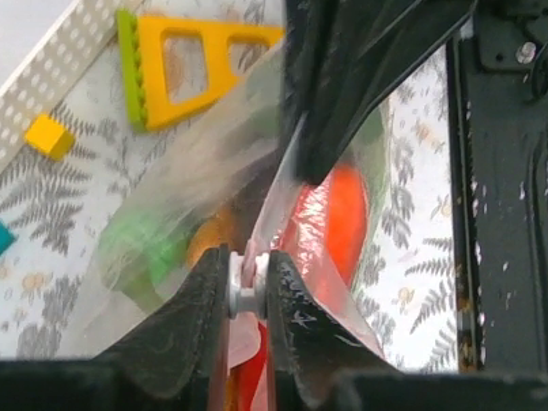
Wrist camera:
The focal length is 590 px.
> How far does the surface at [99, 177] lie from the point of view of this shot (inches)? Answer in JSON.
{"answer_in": 18.2}
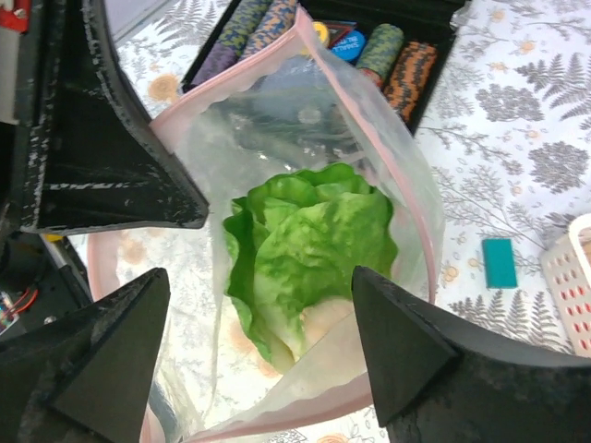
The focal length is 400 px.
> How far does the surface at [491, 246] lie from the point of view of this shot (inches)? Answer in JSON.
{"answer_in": 16.8}
